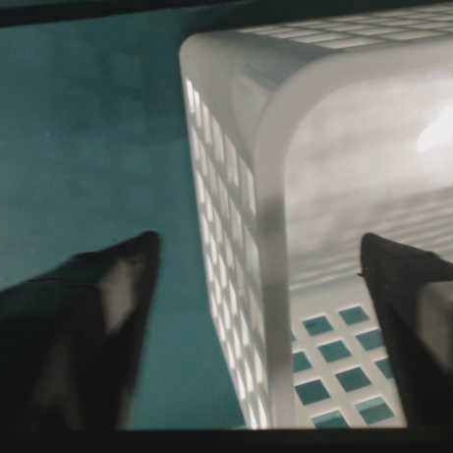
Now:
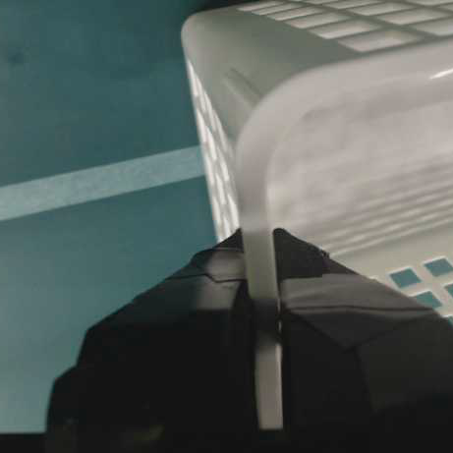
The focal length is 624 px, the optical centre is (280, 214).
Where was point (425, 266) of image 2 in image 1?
out of view
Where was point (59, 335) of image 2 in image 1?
out of view
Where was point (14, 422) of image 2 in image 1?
out of view
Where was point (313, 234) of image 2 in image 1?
out of view
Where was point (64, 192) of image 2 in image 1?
out of view
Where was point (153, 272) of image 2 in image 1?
out of view
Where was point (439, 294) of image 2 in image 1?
out of view
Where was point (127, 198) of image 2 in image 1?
out of view
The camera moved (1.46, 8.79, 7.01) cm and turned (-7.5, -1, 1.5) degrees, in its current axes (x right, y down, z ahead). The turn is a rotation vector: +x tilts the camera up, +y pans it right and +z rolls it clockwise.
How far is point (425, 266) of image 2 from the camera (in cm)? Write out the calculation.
In image 1: out of view, so can't triangulate
Depth ≈ 25.3 cm
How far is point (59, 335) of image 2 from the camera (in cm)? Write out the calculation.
In image 1: out of view, so can't triangulate
Depth ≈ 25.3 cm
